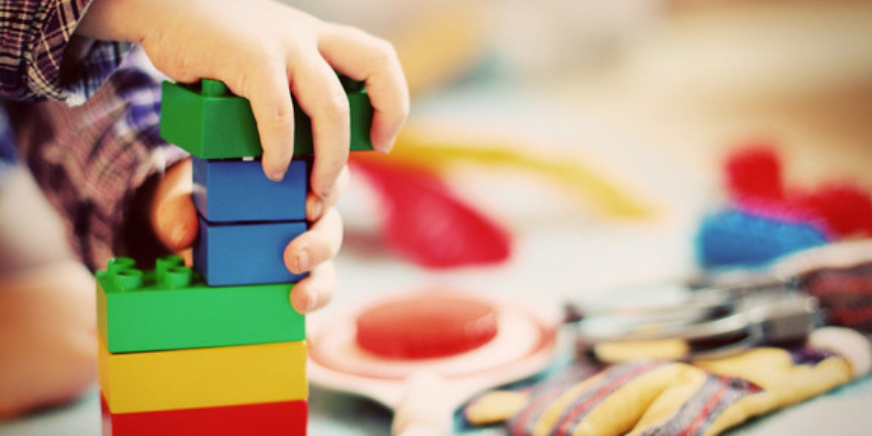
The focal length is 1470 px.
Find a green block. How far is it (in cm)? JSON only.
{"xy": [236, 124], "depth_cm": 45.1}
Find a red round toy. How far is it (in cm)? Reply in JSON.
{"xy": [426, 327], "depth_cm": 57.3}
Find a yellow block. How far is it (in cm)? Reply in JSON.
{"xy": [203, 377], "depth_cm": 46.7}
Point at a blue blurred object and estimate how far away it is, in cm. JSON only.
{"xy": [751, 239], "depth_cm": 69.2}
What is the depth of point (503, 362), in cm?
56.9
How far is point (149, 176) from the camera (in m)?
0.559
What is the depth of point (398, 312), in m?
0.586
